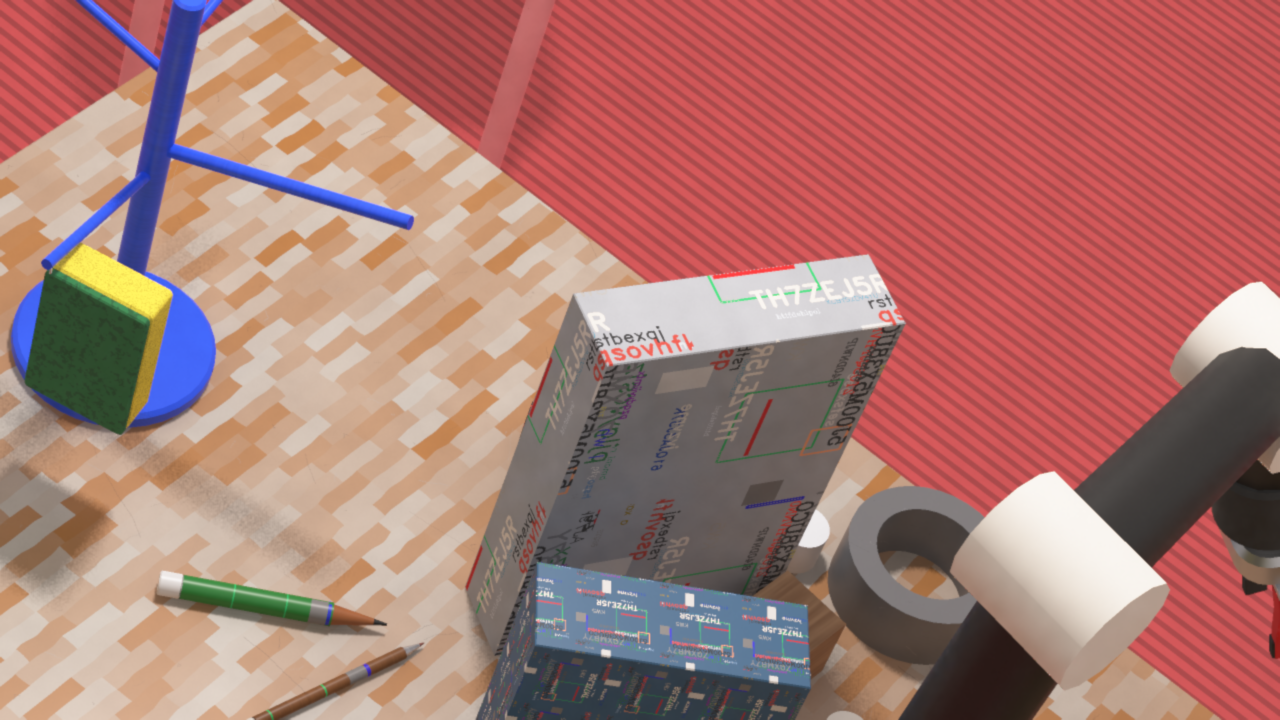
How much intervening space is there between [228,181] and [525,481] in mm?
421

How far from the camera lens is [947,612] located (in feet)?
7.353

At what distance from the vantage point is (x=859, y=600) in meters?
2.252

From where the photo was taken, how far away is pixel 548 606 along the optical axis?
1.943m

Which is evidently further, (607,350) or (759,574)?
(759,574)

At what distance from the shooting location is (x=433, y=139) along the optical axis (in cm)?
247.1

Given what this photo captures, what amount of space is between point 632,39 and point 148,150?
1.743 meters

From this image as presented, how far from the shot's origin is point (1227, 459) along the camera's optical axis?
1.777 m

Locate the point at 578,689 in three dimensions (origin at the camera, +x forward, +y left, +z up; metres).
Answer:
(1.955, 0.036, -0.192)

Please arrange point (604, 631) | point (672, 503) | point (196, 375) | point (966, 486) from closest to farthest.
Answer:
point (604, 631) < point (672, 503) < point (196, 375) < point (966, 486)

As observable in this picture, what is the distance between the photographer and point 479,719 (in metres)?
2.068

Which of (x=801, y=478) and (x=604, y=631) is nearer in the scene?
(x=604, y=631)

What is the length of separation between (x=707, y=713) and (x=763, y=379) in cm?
21.0

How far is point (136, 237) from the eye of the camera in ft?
7.103

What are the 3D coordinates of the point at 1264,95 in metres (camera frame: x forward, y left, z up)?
(4.033, -0.750, 0.318)

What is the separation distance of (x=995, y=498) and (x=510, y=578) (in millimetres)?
1432

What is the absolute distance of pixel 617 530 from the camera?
2114 millimetres
